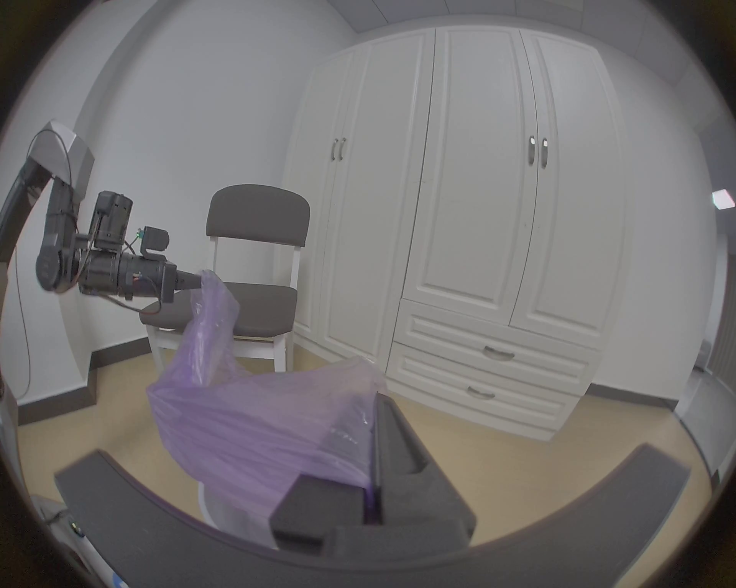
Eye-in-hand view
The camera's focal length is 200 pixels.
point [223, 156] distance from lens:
72.7 centimetres
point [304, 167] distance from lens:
89.1 centimetres
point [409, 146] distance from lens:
64.0 centimetres
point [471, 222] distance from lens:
59.6 centimetres
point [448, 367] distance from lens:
70.4 centimetres
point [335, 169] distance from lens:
80.6 centimetres
